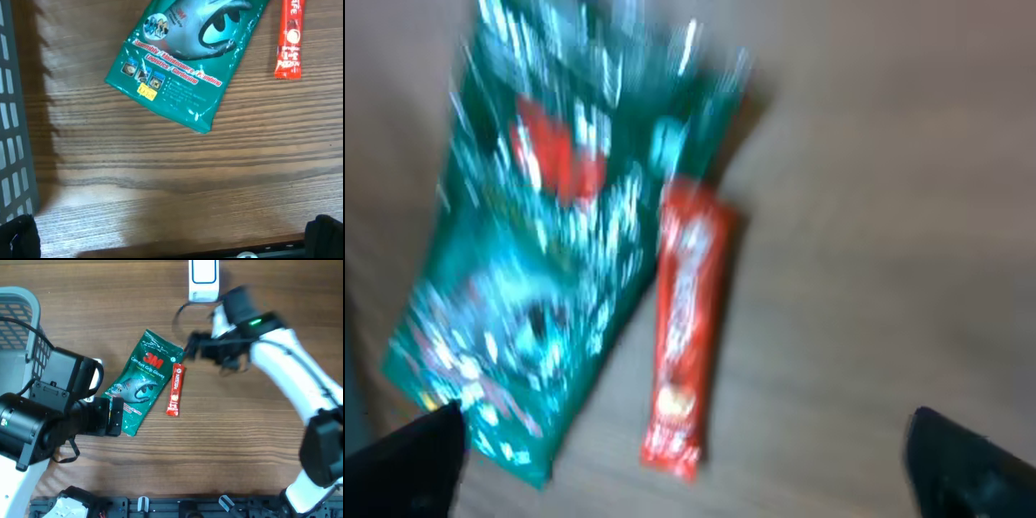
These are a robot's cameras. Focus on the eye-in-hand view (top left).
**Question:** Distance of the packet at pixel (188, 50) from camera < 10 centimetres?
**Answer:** no

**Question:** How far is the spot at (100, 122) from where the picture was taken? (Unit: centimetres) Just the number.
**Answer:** 36.0

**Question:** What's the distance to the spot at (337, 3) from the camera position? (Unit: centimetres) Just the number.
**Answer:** 34.4

